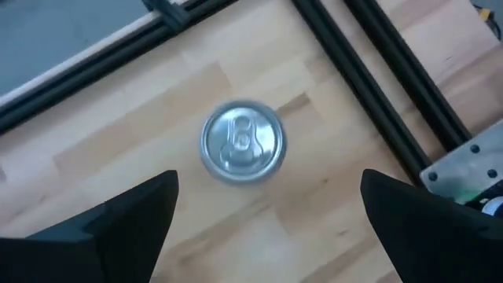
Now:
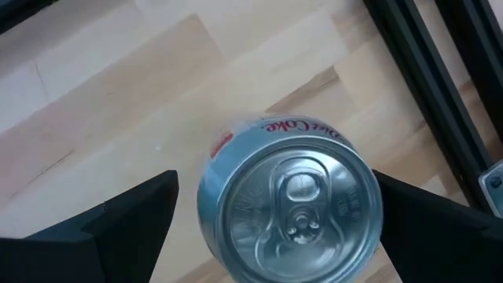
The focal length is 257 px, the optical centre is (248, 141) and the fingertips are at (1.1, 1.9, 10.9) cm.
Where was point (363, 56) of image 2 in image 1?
[326, 87]
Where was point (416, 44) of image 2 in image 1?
[361, 78]
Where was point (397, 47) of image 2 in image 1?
[350, 80]
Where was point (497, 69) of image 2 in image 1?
[427, 96]
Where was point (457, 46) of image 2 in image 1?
[397, 80]
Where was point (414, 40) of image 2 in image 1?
[358, 75]
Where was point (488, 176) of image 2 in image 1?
[426, 171]
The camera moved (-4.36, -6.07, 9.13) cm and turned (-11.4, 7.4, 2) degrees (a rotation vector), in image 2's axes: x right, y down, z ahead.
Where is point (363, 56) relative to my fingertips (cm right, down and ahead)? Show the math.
In image 1: (326, 87)
Lens distortion: small
Without the rotation = (326, 87) rotated by (11.4, -7.4, -2) degrees = (292, 31)
Parallax in x = 292 - 363 = -71 px
Pixels from centre = 292 - 248 = 44 px
Depth = (focal length * move right - pixels from centre * move ahead) / parallax = (257 * (-4.36) - 44 * 9.13) / (-71) = (-1120.52 - 401.72) / (-71) = -1522.24 / (-71) = 21.4 cm
Right of the camera = (x - centre x) * depth / focal length = (363 - 248) * 21.4 / 257 = 9.6 cm
Down from the camera = (y - centre y) * depth / focal length = (56 - 141) * 21.4 / 257 = -7.1 cm
From the fingertips = (right, down, depth) - fingertips = (9.6, -7.1, 21.4) - (1.1, 1.9, 10.9) = (8.5, -9.0, 10.5) cm
Would the fingertips close on that exact spot? no
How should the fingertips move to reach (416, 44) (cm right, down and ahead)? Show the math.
In image 1: (361, 78)
Lens distortion: small
Without the rotation = (361, 78) rotated by (11.4, -7.4, -2) degrees = (327, 21)
Parallax in x = 327 - 416 = -89 px
Pixels from centre = 327 - 248 = 79 px
Depth = (focal length * move right - pixels from centre * move ahead) / parallax = (257 * (-4.36) - 79 * 9.13) / (-89) = (-1120.52 - 721.27) / (-89) = -1841.79 / (-89) = 20.7 cm
Right of the camera: about 13.7 cm
Down from the camera: about -7.9 cm
From the fingertips = (right, down, depth) - fingertips = (13.7, -7.9, 20.7) - (1.1, 1.9, 10.9) = (12.6, -9.8, 9.8) cm
Would the fingertips close on that exact spot? no
